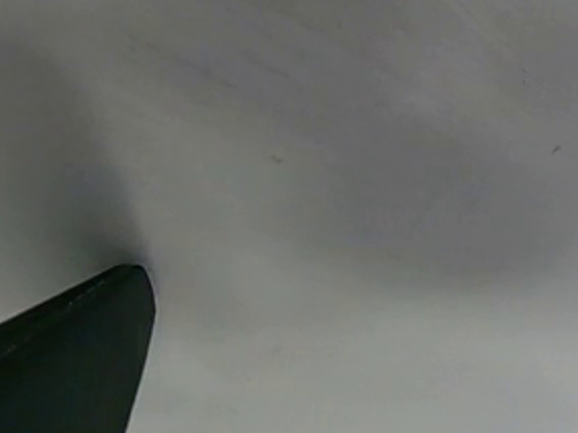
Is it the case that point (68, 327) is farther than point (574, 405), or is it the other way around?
point (574, 405)

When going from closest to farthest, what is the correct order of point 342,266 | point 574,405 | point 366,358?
1. point 342,266
2. point 366,358
3. point 574,405

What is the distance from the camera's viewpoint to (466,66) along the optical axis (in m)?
0.12

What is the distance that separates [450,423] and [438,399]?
0.01 meters

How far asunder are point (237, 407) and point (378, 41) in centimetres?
9.7

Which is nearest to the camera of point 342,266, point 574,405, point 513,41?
point 513,41

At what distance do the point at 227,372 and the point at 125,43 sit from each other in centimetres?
8.3

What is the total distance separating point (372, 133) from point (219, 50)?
30 millimetres

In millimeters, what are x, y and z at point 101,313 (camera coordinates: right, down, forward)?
(-29, 15, 130)

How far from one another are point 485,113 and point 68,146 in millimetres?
64

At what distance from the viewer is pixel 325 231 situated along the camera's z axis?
0.468ft

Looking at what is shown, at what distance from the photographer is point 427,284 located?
161mm

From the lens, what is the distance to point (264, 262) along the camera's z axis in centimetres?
14.5

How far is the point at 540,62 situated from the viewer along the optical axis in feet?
0.40

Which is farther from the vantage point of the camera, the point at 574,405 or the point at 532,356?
the point at 574,405

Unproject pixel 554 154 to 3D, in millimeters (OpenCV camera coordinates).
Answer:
(47, -11, 139)

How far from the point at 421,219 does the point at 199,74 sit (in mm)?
53

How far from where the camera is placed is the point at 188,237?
5.36 inches

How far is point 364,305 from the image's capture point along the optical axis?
161 millimetres

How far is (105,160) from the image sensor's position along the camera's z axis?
0.12 metres

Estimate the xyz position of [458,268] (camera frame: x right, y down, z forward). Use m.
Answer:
(0.034, 0.010, 0.159)

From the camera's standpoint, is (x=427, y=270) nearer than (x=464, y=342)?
Yes

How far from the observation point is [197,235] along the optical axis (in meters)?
0.14
